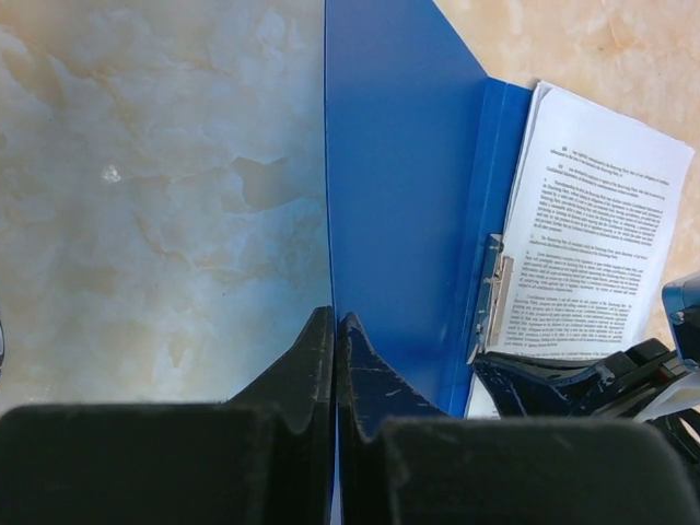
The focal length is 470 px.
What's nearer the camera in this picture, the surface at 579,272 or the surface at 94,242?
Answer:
surface at 94,242
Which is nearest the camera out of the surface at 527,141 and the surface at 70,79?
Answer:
surface at 70,79
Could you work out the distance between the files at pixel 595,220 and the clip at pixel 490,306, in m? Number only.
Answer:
0.131
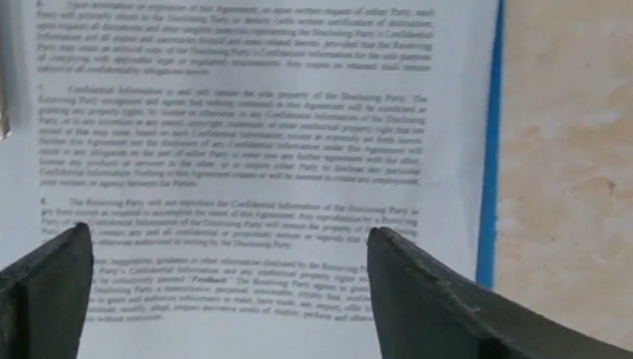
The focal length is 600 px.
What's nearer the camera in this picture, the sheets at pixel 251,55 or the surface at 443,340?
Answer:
surface at 443,340
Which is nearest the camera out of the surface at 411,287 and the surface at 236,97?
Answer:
surface at 411,287
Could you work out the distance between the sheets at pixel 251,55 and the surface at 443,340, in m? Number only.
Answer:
0.176
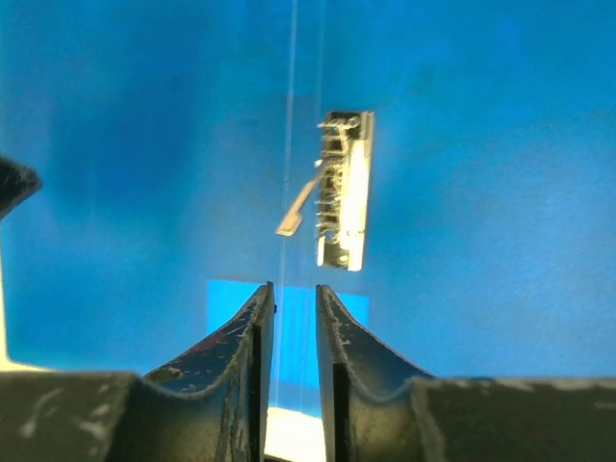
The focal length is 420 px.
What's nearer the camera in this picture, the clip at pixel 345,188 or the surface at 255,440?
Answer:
surface at 255,440
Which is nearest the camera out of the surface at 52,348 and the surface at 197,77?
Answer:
surface at 197,77
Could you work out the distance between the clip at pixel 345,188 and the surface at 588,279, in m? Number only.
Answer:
0.155
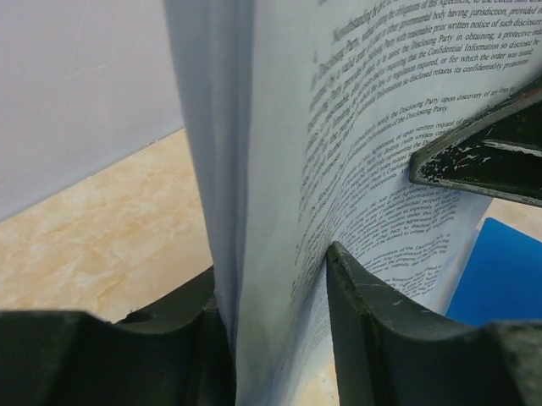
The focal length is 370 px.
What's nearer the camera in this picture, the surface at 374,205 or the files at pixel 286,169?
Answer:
files at pixel 286,169
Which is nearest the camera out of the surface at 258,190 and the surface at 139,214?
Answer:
surface at 258,190
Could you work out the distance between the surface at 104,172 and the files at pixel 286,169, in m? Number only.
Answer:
0.340
